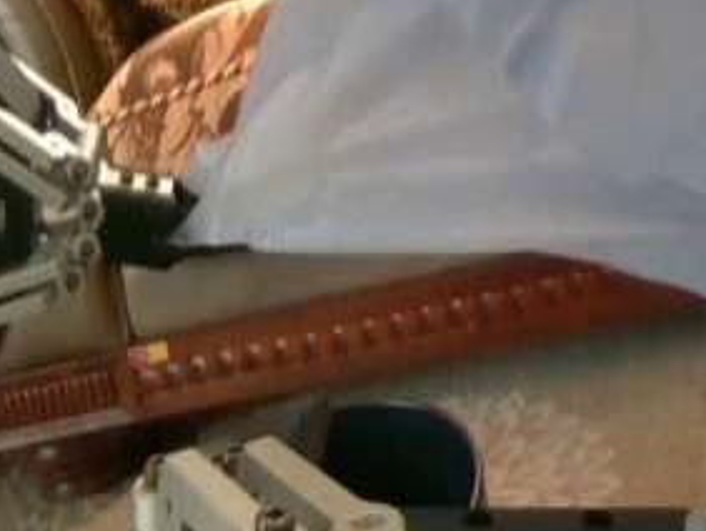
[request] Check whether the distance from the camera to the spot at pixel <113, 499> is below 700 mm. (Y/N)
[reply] N
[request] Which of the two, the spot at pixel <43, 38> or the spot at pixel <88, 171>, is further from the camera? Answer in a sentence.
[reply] Between the spot at pixel <88, 171> and the spot at pixel <43, 38>, the one that lies farther from the camera is the spot at pixel <43, 38>.
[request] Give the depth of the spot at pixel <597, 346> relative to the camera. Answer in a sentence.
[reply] The camera sees the spot at pixel <597, 346> at a depth of 1130 mm.
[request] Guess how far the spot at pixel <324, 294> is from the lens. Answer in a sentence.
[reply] From the look of it, the spot at pixel <324, 294> is 1107 mm from the camera.
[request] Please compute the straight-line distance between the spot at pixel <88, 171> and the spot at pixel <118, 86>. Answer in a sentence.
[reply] The estimated distance from the spot at pixel <118, 86> to the spot at pixel <88, 171> is 752 mm.
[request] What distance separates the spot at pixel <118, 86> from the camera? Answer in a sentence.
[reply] The distance between the lens and the spot at pixel <118, 86> is 1045 mm.
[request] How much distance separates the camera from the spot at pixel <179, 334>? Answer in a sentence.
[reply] Along the camera's viewing axis, the spot at pixel <179, 334> is 1163 mm out.
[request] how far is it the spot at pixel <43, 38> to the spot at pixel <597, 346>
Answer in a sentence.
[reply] A string stretched from the spot at pixel <43, 38> to the spot at pixel <597, 346> would measure 803 mm.
